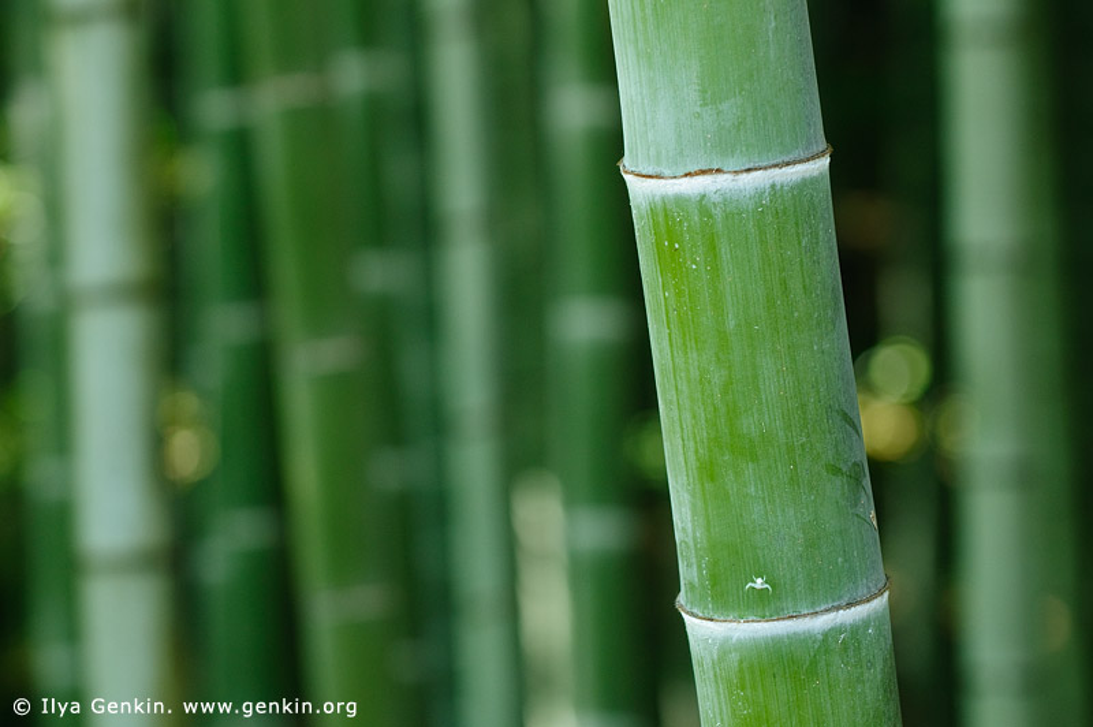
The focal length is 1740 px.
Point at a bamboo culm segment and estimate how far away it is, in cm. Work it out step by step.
Location: (754, 391)
Opposite edges: (726, 174), (787, 612)
Size in the image = √((787 - 726)² + (612 - 174)²) = 442 px
Real size ≈ 23.2 cm
Depth = focal length × real size / size in the image = 1740 × 23.2 / 442 = 91.3 cm
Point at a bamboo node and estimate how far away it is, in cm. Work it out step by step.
Location: (784, 618)
Opposite edges: (683, 615), (886, 593)
Size in the image = √((886 - 683)² + (615 - 593)²) = 204 px
Real size ≈ 10.9 cm
Depth = focal length × real size / size in the image = 1740 × 10.9 / 204 = 93.0 cm
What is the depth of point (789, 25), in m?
0.880
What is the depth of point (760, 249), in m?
0.894
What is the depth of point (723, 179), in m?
0.887
